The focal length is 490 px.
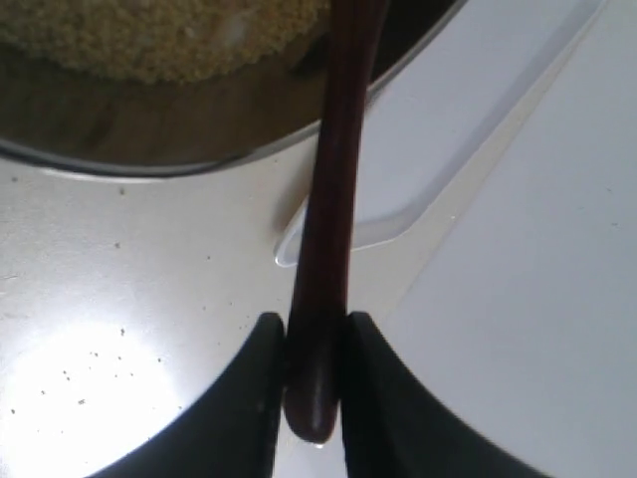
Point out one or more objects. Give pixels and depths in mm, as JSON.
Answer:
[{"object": "round shiny metal bowl", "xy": [150, 164], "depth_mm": 94}, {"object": "golden-yellow millet", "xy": [170, 34], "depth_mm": 101}]

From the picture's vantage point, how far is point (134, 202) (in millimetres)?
199

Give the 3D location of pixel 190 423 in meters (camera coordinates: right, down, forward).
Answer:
(-0.018, 0.030, 0.072)

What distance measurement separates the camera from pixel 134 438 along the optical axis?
41.0cm

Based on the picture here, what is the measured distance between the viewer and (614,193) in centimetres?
44.2

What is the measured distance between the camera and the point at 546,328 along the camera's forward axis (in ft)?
1.805

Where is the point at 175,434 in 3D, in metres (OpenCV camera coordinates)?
(-0.019, 0.030, 0.068)

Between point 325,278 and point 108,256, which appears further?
point 108,256

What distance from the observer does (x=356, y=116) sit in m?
0.103

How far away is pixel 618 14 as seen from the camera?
39.0cm

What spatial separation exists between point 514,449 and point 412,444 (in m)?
0.695

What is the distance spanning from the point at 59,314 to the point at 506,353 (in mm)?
538

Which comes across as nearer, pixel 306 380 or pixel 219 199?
pixel 306 380

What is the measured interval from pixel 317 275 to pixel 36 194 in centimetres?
11.2

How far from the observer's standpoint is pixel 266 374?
87 mm

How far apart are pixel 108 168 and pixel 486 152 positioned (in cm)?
44.8

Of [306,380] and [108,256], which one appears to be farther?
[108,256]

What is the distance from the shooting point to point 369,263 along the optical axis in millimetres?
498
